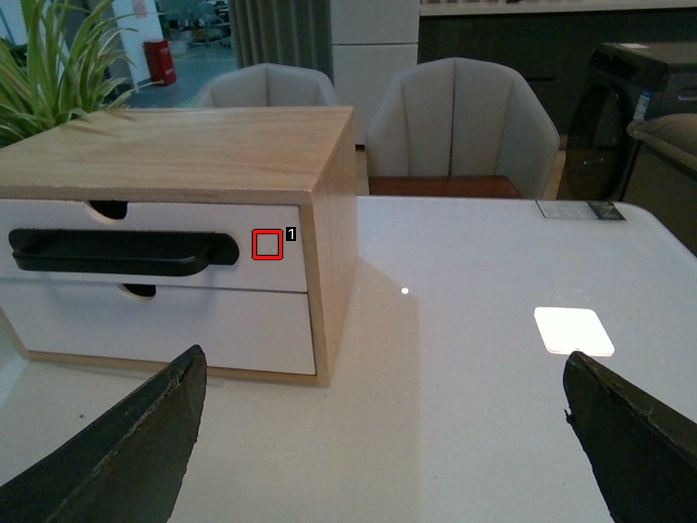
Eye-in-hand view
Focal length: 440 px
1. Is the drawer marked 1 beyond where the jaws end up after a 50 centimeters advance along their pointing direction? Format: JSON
{"result": false}
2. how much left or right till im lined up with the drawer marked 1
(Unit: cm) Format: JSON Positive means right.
{"right_cm": -7.3}
